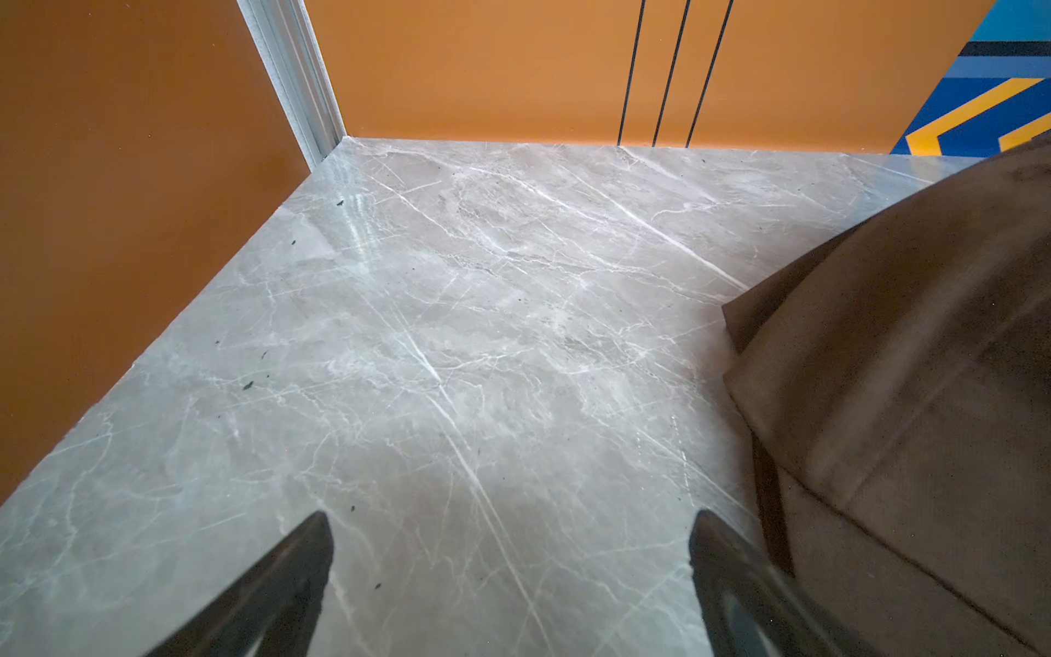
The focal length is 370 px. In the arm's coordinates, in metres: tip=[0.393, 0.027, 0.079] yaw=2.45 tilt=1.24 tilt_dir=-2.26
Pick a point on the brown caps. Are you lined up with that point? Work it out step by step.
Brown caps: at (910, 369)
Going straight down, the gripper lands at: (516, 587)
Gap right in the image ≈ 0.132 m
Gap up in the image ≈ 0.044 m
Image right, in the arm's axes = (cos(yaw), sin(yaw)) = (cos(2.45), sin(2.45)) = (-0.770, 0.638)
Image up, in the arm's axes = (-sin(yaw), cos(yaw)) = (-0.638, -0.770)
Move = gap right × image right + gap up × image up = 0.132 × (-0.770, 0.638) + 0.044 × (-0.638, -0.770) = (-0.130, 0.050) m
Goal = tip + move = (0.393, 0.027) + (-0.130, 0.050) = (0.263, 0.077) m
Length of the move = √((-0.130)² + 0.050²) = 0.139 m
Lined up (within 0.02 m)? 0.139 ≥ 0.02, so no
